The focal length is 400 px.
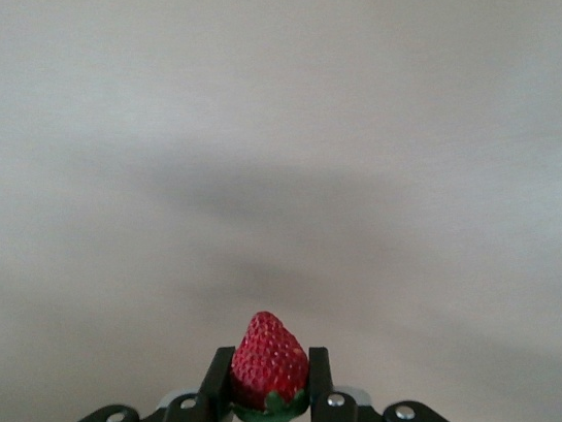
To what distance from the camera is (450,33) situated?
0.237 meters

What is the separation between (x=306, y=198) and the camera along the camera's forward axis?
10.60 inches

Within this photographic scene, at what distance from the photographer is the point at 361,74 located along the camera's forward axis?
0.832ft

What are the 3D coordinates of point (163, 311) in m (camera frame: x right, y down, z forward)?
(-0.090, 0.077, 0.308)

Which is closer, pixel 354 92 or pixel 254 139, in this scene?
pixel 354 92

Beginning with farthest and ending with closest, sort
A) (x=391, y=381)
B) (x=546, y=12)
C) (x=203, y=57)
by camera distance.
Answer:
(x=203, y=57) → (x=391, y=381) → (x=546, y=12)

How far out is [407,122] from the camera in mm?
247

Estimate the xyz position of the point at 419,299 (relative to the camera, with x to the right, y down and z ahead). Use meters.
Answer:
(0.089, 0.057, 0.251)

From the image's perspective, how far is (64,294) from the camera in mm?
334

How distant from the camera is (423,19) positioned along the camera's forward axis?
241 millimetres

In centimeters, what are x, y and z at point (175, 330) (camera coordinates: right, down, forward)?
(-8.0, 9.1, 30.5)

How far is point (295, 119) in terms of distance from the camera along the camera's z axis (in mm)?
268

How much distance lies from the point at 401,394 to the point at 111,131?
0.927ft

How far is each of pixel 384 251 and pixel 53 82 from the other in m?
0.286

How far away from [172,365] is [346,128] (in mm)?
219

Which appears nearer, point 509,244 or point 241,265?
point 509,244

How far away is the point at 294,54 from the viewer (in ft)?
0.870

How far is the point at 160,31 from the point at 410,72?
17.9 cm

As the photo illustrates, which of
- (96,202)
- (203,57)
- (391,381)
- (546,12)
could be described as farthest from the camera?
(96,202)

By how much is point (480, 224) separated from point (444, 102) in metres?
0.077

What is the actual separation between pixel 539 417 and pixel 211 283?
231mm

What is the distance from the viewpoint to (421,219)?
24.8 centimetres
